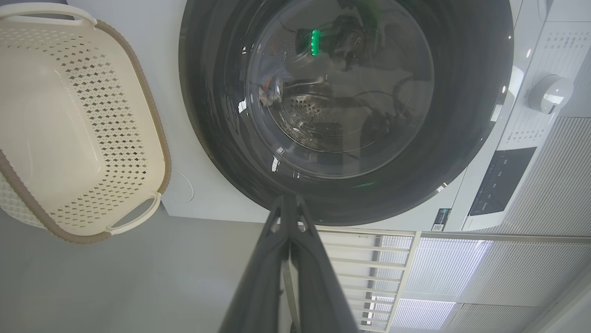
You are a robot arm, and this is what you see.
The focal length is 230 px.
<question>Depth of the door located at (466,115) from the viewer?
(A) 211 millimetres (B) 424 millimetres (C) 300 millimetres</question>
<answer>C</answer>
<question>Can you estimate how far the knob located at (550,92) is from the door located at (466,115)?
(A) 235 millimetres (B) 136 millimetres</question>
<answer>B</answer>
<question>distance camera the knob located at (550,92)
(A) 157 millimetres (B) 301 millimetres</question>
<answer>B</answer>
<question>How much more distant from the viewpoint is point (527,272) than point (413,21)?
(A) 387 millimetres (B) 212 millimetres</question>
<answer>A</answer>
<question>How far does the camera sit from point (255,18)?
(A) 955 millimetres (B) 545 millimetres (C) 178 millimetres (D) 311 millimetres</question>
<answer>D</answer>
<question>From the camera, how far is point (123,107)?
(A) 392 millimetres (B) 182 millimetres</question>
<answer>A</answer>
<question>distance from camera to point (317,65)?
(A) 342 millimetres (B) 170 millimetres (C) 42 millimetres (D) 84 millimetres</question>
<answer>A</answer>
